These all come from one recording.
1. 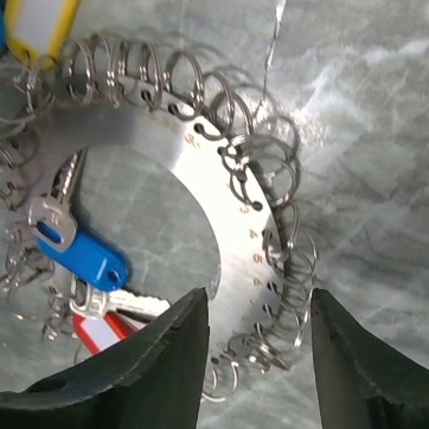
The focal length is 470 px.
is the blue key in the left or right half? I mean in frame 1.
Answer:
left
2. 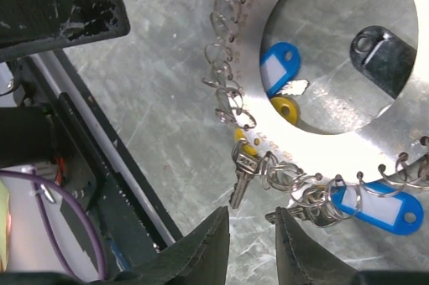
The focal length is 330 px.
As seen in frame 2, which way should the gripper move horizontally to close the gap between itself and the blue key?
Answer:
right
